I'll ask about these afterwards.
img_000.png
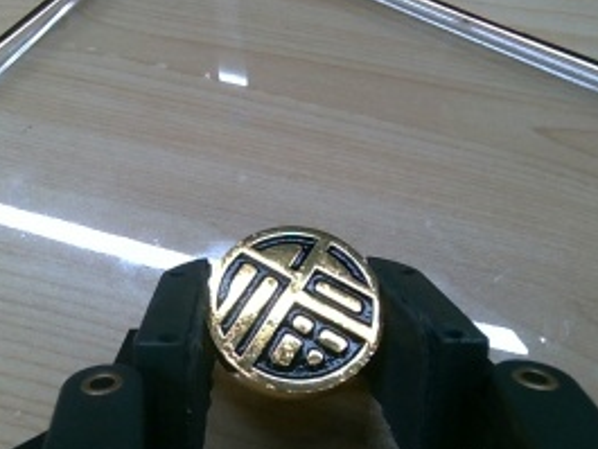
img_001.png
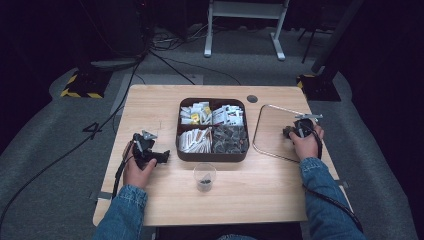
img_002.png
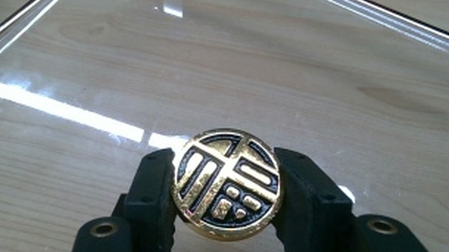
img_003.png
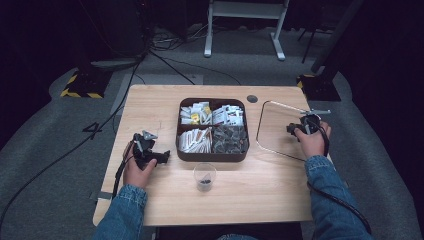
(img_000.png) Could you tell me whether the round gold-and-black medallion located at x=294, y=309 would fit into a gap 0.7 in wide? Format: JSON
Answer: {"answer": false}
